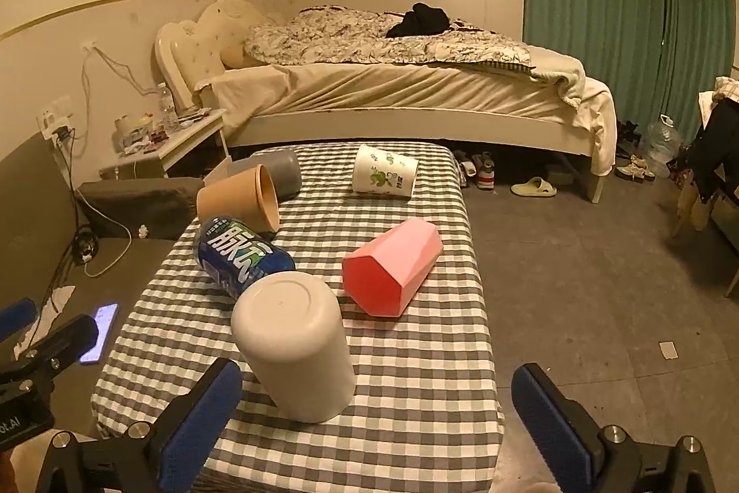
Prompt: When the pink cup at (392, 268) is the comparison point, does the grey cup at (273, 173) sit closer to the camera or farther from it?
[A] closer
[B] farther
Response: B

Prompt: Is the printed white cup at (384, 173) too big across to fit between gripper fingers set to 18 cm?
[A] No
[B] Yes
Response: A

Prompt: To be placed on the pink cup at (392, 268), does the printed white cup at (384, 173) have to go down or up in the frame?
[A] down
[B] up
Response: A

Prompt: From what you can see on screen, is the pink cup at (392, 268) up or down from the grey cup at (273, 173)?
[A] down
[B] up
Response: A

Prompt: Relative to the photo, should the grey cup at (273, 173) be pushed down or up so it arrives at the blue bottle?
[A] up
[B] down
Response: B

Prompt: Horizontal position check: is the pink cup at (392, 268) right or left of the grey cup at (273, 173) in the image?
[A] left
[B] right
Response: B

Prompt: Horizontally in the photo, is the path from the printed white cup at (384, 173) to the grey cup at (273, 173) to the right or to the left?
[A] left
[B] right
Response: A

